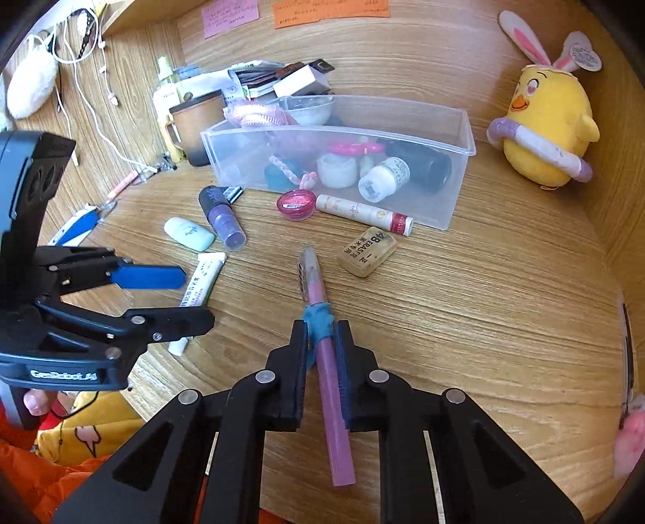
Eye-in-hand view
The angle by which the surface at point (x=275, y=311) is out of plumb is 90 deg.
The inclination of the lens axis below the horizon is 46 deg.
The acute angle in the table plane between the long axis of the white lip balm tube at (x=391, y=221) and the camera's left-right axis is 32 deg.
